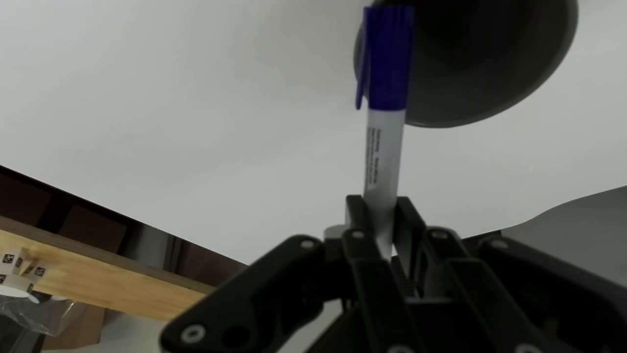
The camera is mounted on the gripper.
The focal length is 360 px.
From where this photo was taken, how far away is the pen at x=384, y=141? 144 mm
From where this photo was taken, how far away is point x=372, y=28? 129 mm
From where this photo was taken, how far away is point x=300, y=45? 299 mm
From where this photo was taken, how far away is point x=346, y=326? 88 mm
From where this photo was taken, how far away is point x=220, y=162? 443 mm
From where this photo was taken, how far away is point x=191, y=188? 500 mm
